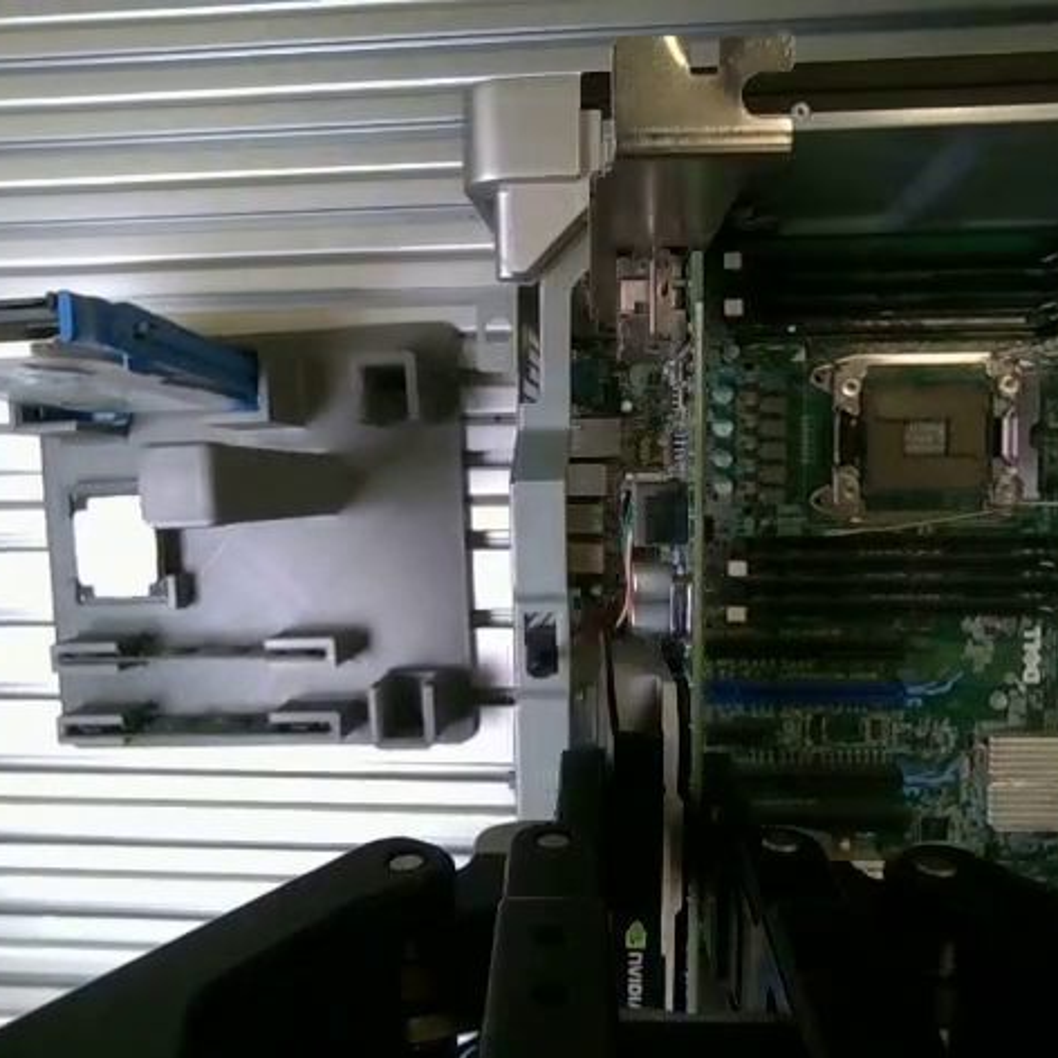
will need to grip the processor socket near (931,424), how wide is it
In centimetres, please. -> 8.3 centimetres
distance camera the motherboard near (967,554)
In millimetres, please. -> 396 millimetres
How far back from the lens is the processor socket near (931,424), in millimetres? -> 394 millimetres
